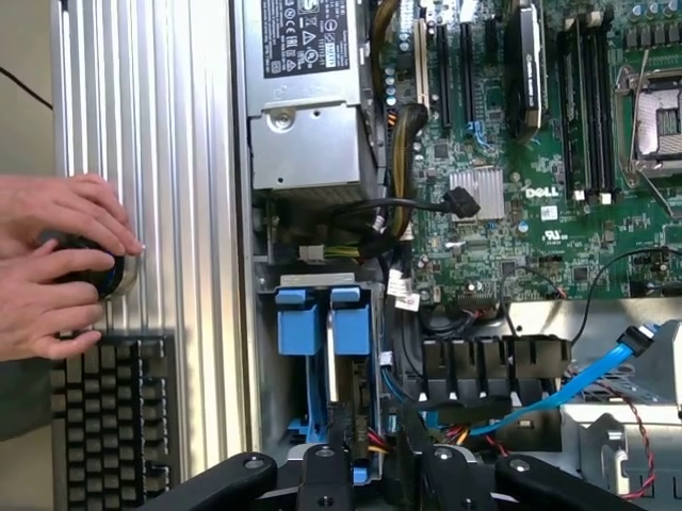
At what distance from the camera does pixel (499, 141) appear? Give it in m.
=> 0.366 m.
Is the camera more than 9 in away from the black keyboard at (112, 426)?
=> Yes.
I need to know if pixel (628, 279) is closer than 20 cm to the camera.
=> No.
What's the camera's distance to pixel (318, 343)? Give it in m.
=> 0.257 m.
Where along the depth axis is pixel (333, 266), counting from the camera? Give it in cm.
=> 32.6 cm.
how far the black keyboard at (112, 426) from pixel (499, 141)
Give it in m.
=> 0.449 m.
